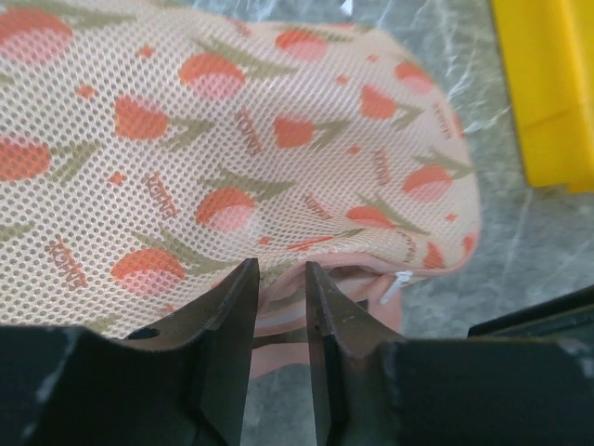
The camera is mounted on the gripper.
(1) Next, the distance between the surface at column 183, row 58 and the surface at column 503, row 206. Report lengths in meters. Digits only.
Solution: 0.268
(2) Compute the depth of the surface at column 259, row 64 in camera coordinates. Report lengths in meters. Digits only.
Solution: 0.177
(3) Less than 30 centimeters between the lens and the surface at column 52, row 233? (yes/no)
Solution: Yes
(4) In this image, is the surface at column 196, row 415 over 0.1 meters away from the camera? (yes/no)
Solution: No
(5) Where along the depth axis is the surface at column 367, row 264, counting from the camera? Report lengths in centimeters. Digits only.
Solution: 17.3
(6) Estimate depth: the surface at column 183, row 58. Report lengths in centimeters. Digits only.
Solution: 16.2
